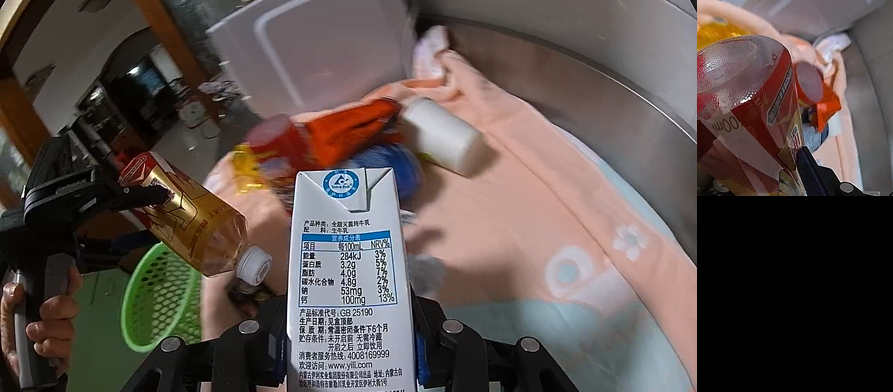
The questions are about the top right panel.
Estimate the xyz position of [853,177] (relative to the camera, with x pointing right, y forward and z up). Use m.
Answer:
(0.172, 0.477, -0.213)

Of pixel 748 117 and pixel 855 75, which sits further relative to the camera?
pixel 855 75

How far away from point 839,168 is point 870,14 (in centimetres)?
42.7

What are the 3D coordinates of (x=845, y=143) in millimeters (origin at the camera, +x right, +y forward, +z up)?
(135, 479, -115)

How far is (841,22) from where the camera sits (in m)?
0.437

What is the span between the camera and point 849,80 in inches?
21.15

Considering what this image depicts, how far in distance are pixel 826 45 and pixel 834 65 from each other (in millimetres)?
56

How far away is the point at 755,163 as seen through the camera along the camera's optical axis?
8.8cm

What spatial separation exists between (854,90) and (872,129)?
12.2 centimetres

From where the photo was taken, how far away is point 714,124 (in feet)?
0.222

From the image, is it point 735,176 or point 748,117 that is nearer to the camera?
point 748,117

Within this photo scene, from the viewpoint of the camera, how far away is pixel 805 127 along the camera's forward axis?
275 mm

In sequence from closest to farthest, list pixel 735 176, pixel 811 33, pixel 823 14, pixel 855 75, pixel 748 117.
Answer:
pixel 748 117 < pixel 735 176 < pixel 823 14 < pixel 811 33 < pixel 855 75

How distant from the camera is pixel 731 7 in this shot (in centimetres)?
26.5

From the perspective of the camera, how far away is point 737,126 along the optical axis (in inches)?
2.81

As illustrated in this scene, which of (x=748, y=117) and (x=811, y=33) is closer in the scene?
(x=748, y=117)

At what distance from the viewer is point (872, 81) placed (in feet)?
1.704

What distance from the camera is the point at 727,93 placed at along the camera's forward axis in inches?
2.78

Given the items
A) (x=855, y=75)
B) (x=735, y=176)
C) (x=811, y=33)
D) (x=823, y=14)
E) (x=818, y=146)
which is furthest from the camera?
(x=855, y=75)

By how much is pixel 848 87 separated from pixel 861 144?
0.168 m

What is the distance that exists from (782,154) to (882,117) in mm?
475

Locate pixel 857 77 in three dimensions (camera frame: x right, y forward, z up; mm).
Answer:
(180, 521, 56)

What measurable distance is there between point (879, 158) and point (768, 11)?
472mm
